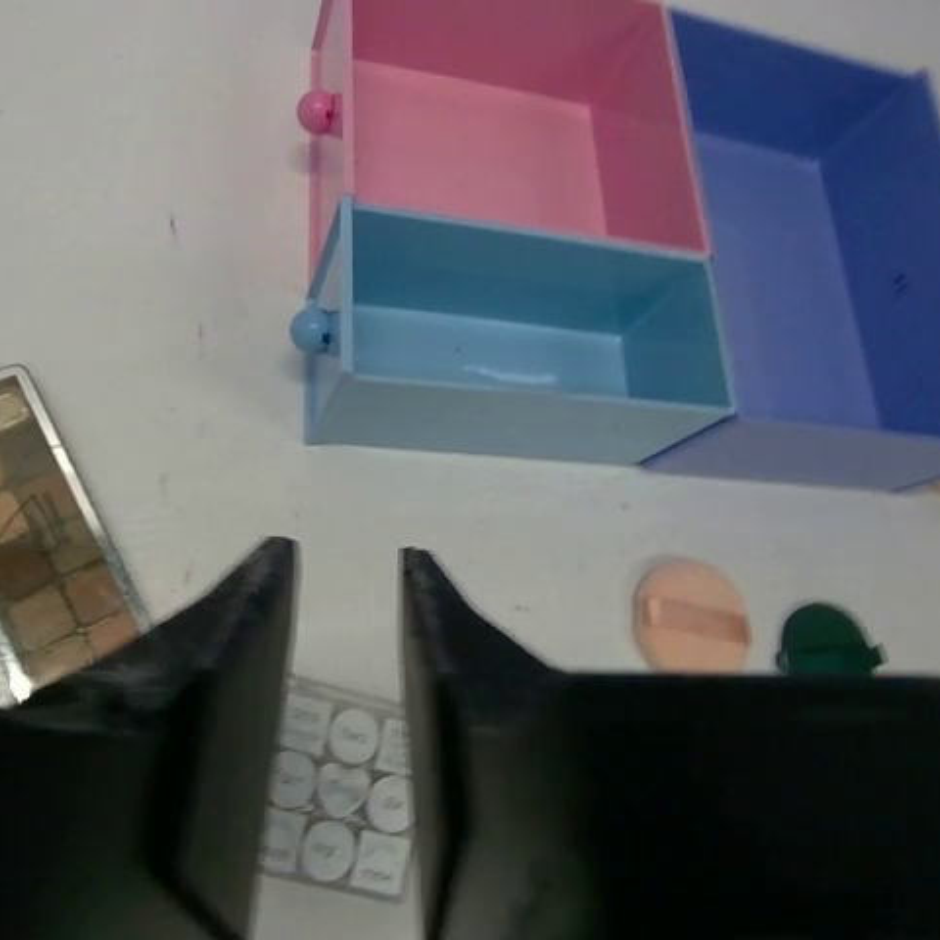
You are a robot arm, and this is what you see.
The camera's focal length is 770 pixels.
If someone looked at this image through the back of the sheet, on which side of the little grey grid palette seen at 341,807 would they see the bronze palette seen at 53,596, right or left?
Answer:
right
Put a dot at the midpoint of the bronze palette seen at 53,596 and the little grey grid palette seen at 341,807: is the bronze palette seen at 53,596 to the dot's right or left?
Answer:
left
